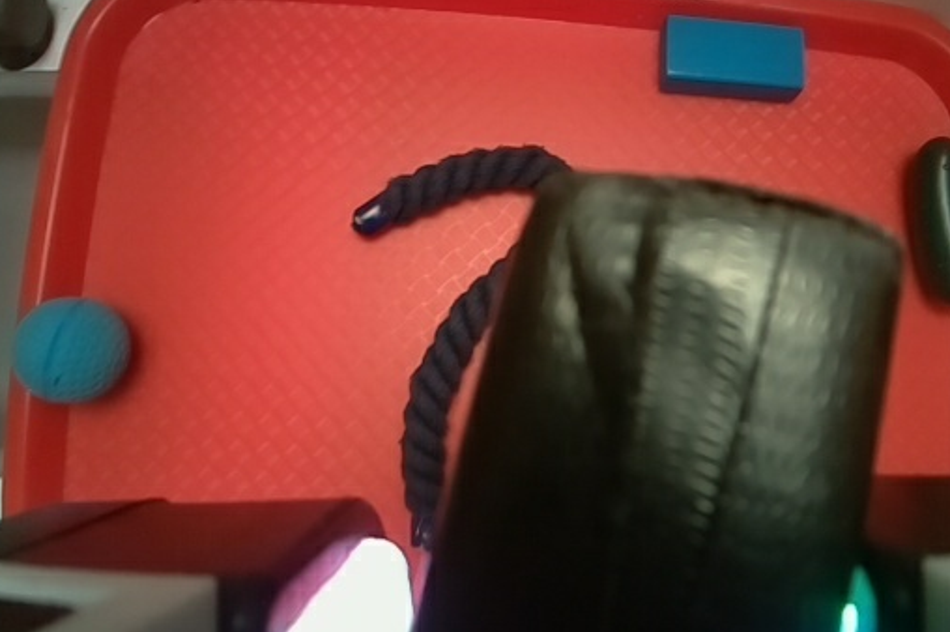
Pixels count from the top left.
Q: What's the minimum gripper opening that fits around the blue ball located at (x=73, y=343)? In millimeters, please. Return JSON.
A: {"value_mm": 40}
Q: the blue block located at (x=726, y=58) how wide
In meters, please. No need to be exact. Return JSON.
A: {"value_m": 0.03}
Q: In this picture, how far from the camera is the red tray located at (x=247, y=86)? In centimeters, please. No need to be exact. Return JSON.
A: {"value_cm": 26}
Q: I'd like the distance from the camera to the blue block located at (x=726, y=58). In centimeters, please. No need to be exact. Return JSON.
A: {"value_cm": 26}
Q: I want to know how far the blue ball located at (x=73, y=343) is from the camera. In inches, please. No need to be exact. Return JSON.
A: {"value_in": 9}
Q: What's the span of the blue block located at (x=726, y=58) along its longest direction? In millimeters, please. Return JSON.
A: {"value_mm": 62}
